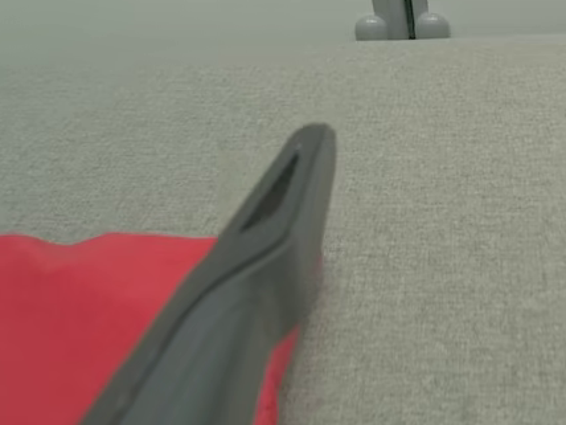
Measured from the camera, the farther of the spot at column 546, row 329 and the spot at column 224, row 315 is the spot at column 546, row 329.
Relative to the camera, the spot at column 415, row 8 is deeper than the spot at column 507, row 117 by 15 in.
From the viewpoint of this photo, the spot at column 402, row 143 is 13 in away.
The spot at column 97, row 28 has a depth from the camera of 33 in.
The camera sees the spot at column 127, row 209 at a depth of 14 in.
